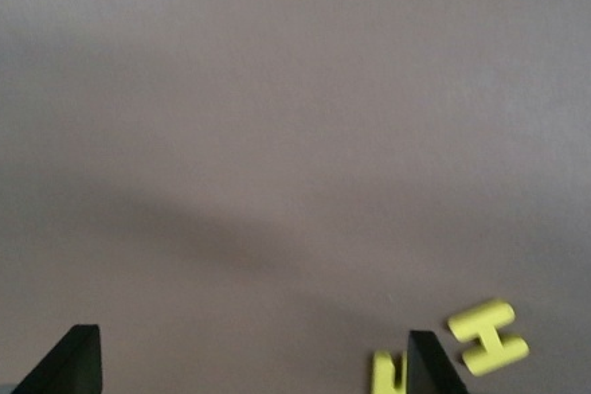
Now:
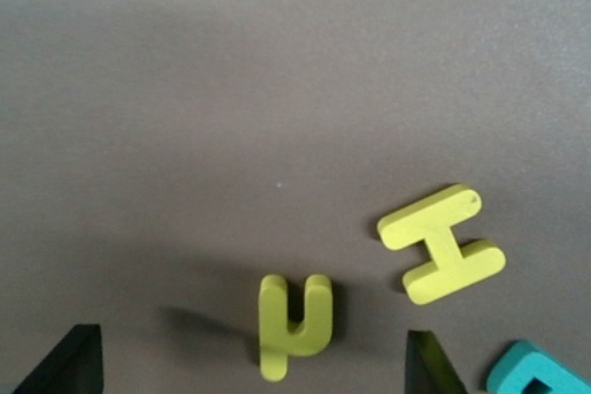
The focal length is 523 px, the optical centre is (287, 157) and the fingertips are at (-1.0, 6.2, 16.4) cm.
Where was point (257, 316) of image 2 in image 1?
[372, 376]
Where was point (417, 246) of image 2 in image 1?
[474, 338]
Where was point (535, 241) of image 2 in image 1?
[548, 337]
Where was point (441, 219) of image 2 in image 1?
[488, 321]
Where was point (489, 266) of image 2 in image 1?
[519, 353]
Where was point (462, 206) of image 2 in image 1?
[502, 313]
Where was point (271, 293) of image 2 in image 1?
[384, 363]
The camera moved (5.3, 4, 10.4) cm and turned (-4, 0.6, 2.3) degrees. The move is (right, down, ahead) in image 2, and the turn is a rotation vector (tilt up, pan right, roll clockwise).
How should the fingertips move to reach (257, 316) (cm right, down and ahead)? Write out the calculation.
Same point in image 1: (372, 376)
Lens distortion: small
With the camera's turn undone = (372, 376) rotated by (4, -0.6, -2.3) degrees = (372, 331)
Parallax in x = 372 - 257 = 115 px
Pixels from centre = 372 - 287 = 85 px
Depth = (focal length * move right - pixels from centre * move ahead) / parallax = (523 * 5.3 - 85 * 10.4) / 115 = (2771.9 - 884) / 115 = 1887.9 / 115 = 16.4 cm
Right of the camera = (x - centre x) * depth / focal length = (257 - 287) * 16.4 / 523 = -0.9 cm
Down from the camera = (y - centre y) * depth / focal length = (316 - 157) * 16.4 / 523 = 5.0 cm
From the fingertips = (right, down, depth) - fingertips = (-0.9, 5.0, 16.4) - (-1.0, 6.2, 16.4) = (0.1, -1.2, 0.0) cm
Between the fingers? maybe
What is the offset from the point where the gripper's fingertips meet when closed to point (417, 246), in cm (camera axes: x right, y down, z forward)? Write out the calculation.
Same point in image 1: (474, 338)
Lens distortion: small
With the camera's turn undone = (474, 338) rotated by (4, -0.6, -2.3) degrees = (470, 290)
Parallax in x = 470 - 417 = 53 px
Pixels from centre = 470 - 287 = 183 px
Depth = (focal length * move right - pixels from centre * move ahead) / parallax = (523 * 5.3 - 183 * 10.4) / 53 = (2771.9 - 1903.2) / 53 = 868.7 / 53 = 16.4 cm
Right of the camera = (x - centre x) * depth / focal length = (417 - 287) * 16.4 / 523 = 4.1 cm
Down from the camera = (y - centre y) * depth / focal length = (246 - 157) * 16.4 / 523 = 2.8 cm
From the fingertips = (right, down, depth) - fingertips = (4.1, 2.8, 16.4) - (-1.0, 6.2, 16.4) = (5.1, -3.4, 0.0) cm
Between the fingers? no
